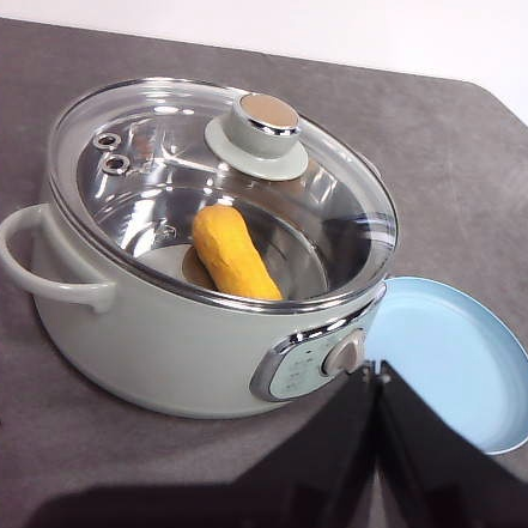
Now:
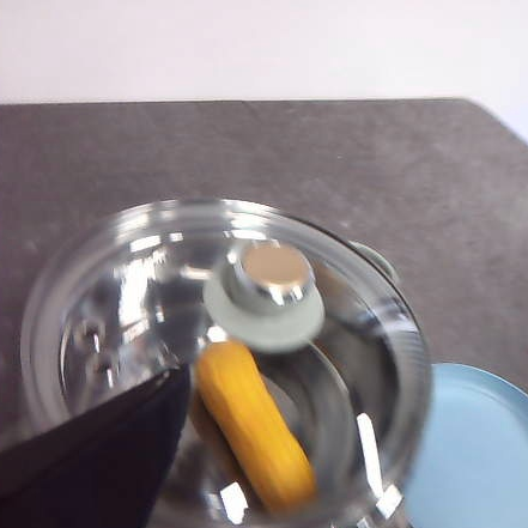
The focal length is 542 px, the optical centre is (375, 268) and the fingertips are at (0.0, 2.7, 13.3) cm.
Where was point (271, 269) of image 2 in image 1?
[265, 112]
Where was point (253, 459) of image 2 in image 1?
[234, 288]
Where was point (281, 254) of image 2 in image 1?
[276, 105]
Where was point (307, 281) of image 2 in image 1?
[295, 128]
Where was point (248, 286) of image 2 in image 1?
[243, 118]
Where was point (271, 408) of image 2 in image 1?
[255, 255]
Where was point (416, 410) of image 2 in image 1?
[379, 267]
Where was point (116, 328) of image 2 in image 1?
[129, 156]
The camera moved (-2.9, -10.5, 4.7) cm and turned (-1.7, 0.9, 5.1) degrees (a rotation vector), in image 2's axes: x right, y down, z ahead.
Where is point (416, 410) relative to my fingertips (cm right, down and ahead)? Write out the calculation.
Match in image 1: (379, 267)
Lens distortion: small
Without the rotation = (379, 267) rotated by (1.7, -0.9, -5.1) degrees = (370, 251)
Shift in y = 251 - 410 = -159 px
Pixels from centre = 251 - 268 = -17 px
Depth = (focal length * move down - pixels from centre * move ahead) / shift = (542 * (-10.5) - (-17) * 4.7) / (-159) = (-5691 - (-79.9)) / (-159) = -5611.1 / (-159) = 35.3 cm
Right of the camera = (x - centre x) * depth / focal length = (416 - 375) * 35.3 / 542 = 2.7 cm
Down from the camera = (y - centre y) * depth / focal length = (410 - 268) * 35.3 / 542 = 9.2 cm
Offset = (right, down, depth) - fingertips = (2.7, 9.2, 35.3) - (0.0, 2.7, 13.3) = (2.7, 6.5, 22.0) cm
Is that point where the fingertips would close? no
